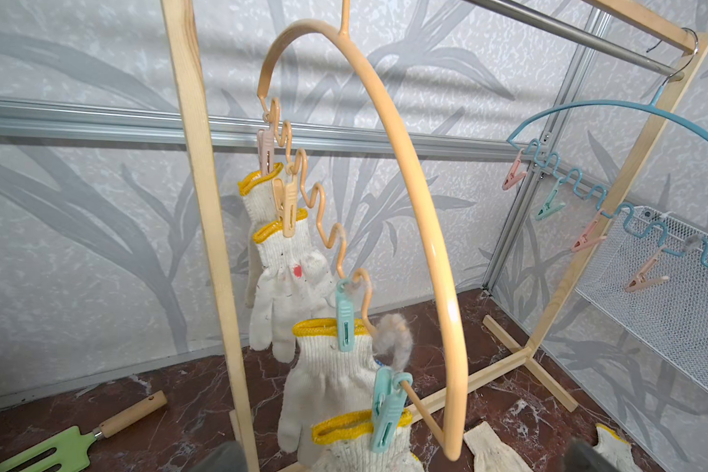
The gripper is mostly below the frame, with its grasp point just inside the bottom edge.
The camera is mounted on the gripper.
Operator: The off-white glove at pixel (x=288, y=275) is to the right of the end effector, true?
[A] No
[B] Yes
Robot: A
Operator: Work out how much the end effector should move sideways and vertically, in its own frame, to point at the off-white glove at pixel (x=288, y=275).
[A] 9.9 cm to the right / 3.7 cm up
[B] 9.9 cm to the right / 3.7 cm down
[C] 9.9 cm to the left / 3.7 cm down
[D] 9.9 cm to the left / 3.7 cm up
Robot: C
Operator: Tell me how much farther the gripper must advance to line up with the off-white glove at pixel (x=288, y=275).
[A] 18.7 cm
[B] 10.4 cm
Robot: A
